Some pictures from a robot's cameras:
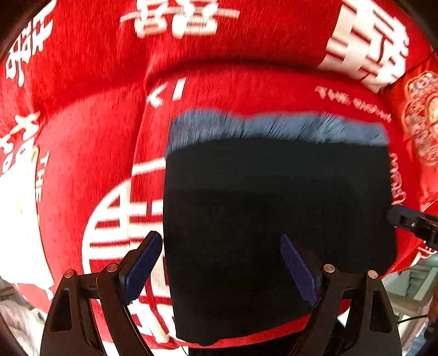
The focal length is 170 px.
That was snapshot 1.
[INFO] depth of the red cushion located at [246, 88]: 245 mm
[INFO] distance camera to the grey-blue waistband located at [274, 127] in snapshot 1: 127 mm
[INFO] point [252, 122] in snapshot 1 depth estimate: 126 mm
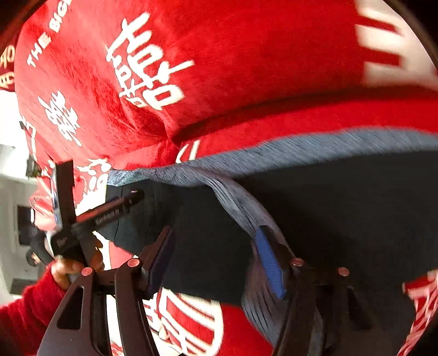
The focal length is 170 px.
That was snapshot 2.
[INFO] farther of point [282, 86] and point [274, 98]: point [274, 98]
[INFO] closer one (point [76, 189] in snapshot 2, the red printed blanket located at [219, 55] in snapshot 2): the red printed blanket located at [219, 55] in snapshot 2
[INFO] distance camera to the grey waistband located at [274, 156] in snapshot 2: 177 mm
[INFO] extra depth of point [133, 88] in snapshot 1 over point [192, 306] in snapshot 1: 156 mm
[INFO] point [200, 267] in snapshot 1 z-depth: 108 mm
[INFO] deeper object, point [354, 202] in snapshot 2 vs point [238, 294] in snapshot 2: point [238, 294] in snapshot 2
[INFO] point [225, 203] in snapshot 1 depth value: 117 mm
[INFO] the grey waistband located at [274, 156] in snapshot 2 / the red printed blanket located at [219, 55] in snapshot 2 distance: 127 mm
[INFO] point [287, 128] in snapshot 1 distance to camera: 130 mm
